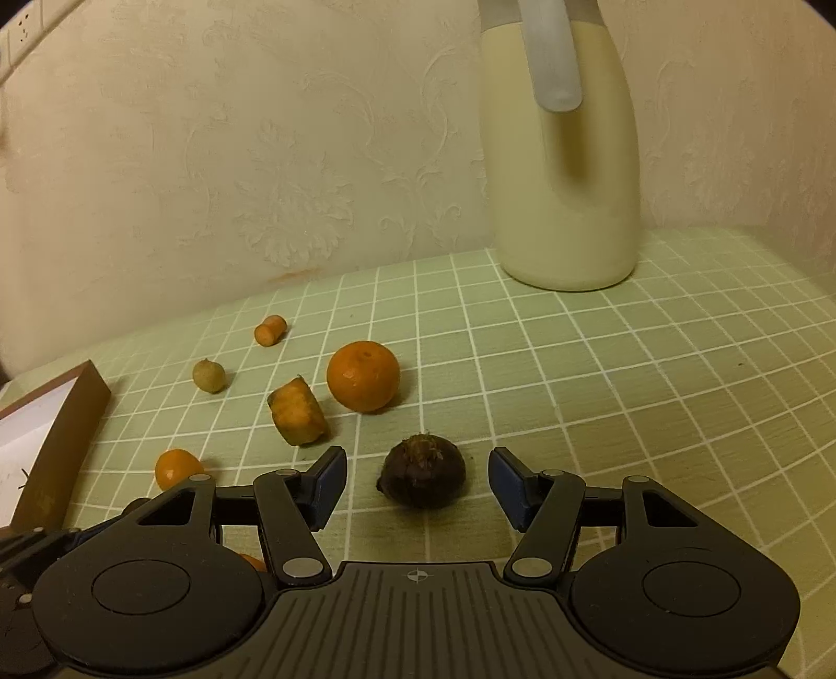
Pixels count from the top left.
Input: For someone being photographed and looking back at this camera, is the cream thermos jug on their left or right? Format: JSON
Output: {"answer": "left"}
Input: If the arm drove the camera straight at either of the dark brown fruit @ [422, 475] or the cream thermos jug at the same speed, which would leave less time to stop before impact? Format: JSON
Output: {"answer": "the dark brown fruit"}
Input: Reading the picture upward from its lower edge, which comes last, the dark brown fruit @ [422, 475] or the cream thermos jug? Format: JSON
Output: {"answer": "the cream thermos jug"}
